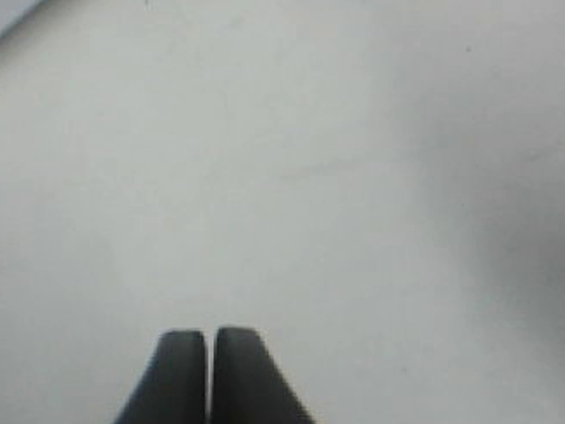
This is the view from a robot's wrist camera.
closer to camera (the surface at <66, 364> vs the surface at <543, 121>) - The surface at <543, 121>
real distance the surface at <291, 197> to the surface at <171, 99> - 47 mm
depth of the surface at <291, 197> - 210 mm
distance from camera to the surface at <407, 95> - 196 mm
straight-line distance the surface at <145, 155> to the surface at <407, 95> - 77 mm
